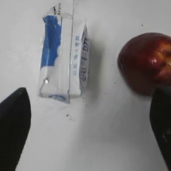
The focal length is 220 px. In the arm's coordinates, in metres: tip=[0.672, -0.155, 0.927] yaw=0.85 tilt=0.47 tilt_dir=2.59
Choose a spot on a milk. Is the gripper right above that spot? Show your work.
Milk: pixel (64, 62)
Where the gripper would land: (98, 85)
Offset right in the picture ≈ -0.020 m
Offset up in the picture ≈ 0.023 m
Picture right, in the arm's axes = (cos(yaw), sin(yaw)) = (cos(0.85), sin(0.85)) = (0.660, 0.751)
Picture up, in the arm's axes = (-sin(yaw), cos(yaw)) = (-0.751, 0.660)
Move = offset right × picture right + offset up × picture up = -0.020 × (0.660, 0.751) + 0.023 × (-0.751, 0.660) = (-0.030, 0.000) m
New position = tip + move = (0.672, -0.155) + (-0.030, 0.000) = (0.642, -0.155) m
Distance to move = √((-0.030)² + 0.000²) = 0.030 m
Lined up (within 0.02 m)? 0.030 ≥ 0.02, so no
